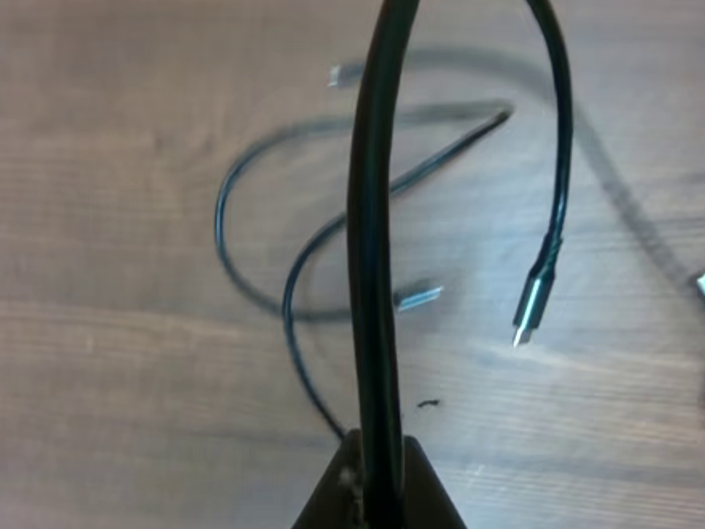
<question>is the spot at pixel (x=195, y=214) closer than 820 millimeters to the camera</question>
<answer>Yes</answer>
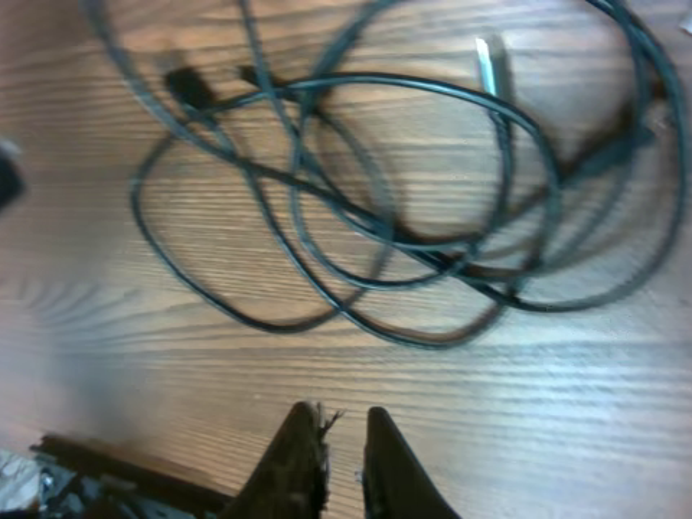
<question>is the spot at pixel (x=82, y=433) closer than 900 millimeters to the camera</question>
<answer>Yes</answer>
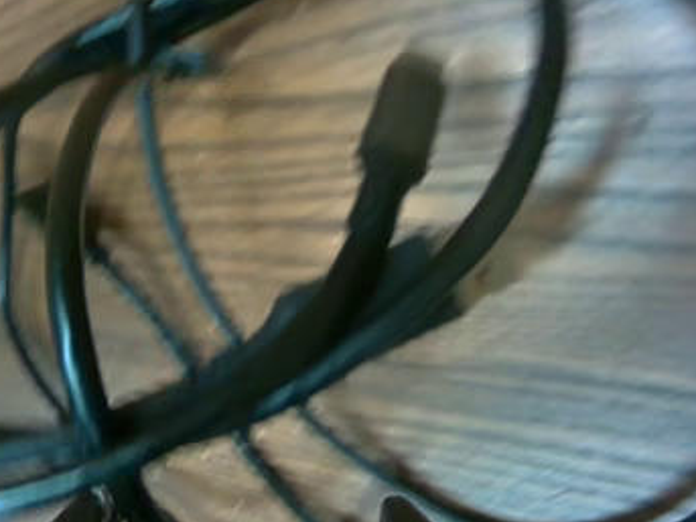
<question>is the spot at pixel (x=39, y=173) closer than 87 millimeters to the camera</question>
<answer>No</answer>
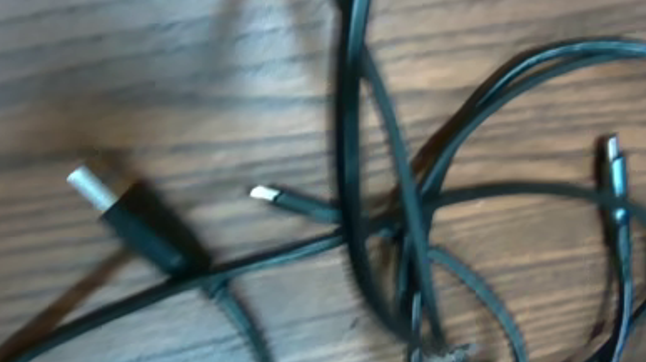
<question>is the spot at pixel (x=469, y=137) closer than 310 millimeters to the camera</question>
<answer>Yes</answer>
